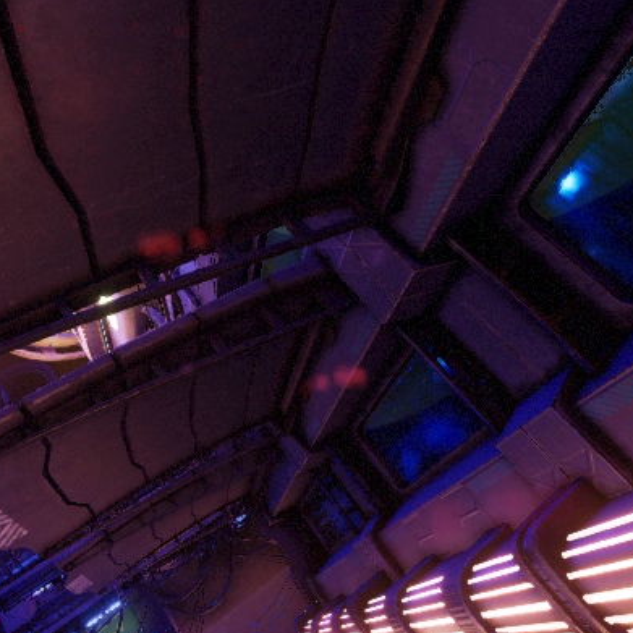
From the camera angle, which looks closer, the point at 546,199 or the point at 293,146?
the point at 293,146

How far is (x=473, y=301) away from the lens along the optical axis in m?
5.02

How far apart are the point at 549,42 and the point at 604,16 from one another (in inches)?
13.5

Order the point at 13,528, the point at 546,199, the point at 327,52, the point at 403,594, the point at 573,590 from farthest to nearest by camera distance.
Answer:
the point at 403,594
the point at 13,528
the point at 546,199
the point at 573,590
the point at 327,52

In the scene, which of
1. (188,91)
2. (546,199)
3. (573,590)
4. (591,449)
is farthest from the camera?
(546,199)

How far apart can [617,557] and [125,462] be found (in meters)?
5.27

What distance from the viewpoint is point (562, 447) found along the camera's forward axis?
422cm

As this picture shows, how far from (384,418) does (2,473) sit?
511 centimetres

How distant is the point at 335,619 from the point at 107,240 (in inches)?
327

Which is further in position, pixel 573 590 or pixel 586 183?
pixel 586 183

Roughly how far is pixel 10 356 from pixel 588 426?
6460 centimetres

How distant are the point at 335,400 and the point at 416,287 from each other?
9.21ft

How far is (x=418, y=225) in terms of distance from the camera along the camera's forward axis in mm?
4535

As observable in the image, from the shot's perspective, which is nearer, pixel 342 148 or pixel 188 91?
pixel 188 91

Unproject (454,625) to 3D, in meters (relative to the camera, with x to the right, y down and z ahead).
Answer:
(1.39, 3.19, 5.47)

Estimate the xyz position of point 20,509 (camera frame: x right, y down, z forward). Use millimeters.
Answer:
(-3225, 2091, 5318)

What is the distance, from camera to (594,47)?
133 inches

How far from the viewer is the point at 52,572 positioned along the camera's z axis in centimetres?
1920

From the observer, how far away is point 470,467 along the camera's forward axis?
5724 millimetres

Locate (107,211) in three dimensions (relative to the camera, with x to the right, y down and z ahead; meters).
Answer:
(-1.31, -0.65, 3.12)

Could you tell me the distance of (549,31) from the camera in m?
3.11

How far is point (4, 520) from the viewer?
5241 mm

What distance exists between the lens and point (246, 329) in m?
5.65
